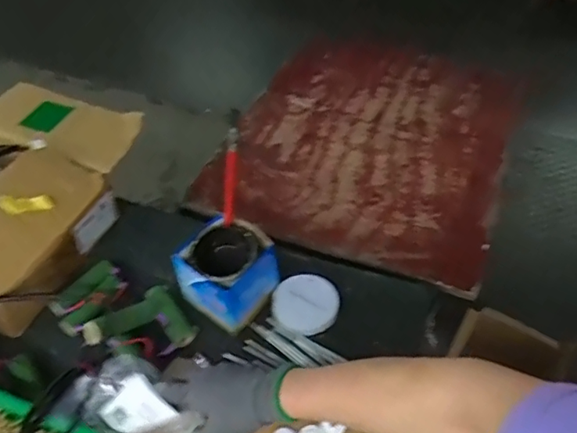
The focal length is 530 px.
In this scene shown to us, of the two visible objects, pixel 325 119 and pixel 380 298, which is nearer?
pixel 380 298

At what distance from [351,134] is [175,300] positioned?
0.462m

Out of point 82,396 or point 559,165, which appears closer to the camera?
point 82,396

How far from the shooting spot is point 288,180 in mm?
929

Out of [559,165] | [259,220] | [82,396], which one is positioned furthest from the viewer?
[559,165]

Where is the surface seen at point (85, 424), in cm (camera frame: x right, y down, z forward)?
(-21.6, 22.2, 56.9)

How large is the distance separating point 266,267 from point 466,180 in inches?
16.48

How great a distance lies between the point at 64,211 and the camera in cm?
73.7

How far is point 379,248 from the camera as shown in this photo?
811mm

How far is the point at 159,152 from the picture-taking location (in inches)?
77.54

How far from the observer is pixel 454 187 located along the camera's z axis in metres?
0.905

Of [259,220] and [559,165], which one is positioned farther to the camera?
[559,165]

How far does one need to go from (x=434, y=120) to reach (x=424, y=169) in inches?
4.70

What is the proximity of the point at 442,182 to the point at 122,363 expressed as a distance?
59.1 cm

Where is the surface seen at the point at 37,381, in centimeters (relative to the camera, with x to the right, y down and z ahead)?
(-30.2, 19.9, 64.2)

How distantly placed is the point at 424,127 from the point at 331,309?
45.1cm

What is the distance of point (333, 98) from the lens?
108.2 cm

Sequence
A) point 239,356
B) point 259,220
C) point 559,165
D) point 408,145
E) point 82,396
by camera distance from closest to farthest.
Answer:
point 82,396 → point 239,356 → point 259,220 → point 408,145 → point 559,165

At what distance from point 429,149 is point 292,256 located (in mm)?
355

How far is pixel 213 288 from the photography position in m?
0.644

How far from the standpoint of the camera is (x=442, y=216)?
2.802 feet

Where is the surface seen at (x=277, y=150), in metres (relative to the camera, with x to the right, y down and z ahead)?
(-0.021, -0.121, 0.981)

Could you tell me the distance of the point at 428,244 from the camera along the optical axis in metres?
0.825
